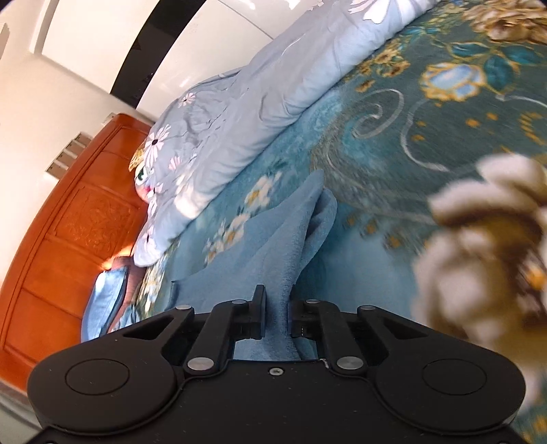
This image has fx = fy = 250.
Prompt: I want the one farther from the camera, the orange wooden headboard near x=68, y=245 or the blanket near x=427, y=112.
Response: orange wooden headboard

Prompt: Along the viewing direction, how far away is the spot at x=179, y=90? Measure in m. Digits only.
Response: 1.575

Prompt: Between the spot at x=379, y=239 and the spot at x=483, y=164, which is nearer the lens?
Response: spot at x=483, y=164

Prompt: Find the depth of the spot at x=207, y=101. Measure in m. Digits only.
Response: 1.174

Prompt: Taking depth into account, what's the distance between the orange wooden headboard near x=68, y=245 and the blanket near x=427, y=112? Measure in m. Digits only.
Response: 1.272

